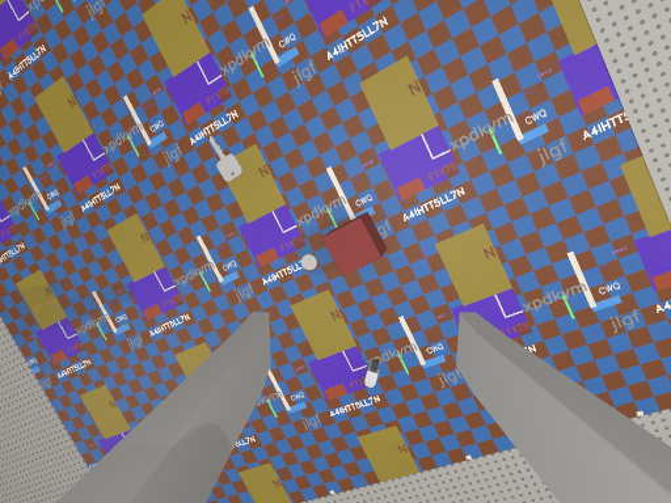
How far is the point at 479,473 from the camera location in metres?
1.209

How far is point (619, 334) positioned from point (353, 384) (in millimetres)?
291

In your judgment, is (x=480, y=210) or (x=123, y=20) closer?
(x=480, y=210)

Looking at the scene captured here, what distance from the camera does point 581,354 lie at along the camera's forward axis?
44.8 cm

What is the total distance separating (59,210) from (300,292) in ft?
1.137

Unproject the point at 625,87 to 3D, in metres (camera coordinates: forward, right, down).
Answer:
(0.929, 0.633, -0.359)

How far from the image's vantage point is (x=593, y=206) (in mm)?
415

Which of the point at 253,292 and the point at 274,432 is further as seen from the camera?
the point at 274,432

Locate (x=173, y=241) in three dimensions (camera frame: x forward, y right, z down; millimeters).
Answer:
(536, -203, -12)

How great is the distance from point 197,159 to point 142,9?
0.570 ft

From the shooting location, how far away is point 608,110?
1.295 feet

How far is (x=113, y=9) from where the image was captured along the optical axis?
1.602 feet

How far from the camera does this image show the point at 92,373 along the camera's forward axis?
615 mm

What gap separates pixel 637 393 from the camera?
443mm

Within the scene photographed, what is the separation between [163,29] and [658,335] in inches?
24.33

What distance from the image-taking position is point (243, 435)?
57.5 cm

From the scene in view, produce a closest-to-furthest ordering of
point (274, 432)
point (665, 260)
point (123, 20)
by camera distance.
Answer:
point (665, 260)
point (123, 20)
point (274, 432)

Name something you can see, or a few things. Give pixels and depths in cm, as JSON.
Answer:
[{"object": "plug", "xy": [372, 373], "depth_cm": 49.7}, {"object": "coin", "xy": [308, 262], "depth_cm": 49.6}, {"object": "block", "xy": [354, 244], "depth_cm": 43.2}, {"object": "key", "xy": [227, 163], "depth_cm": 49.3}]
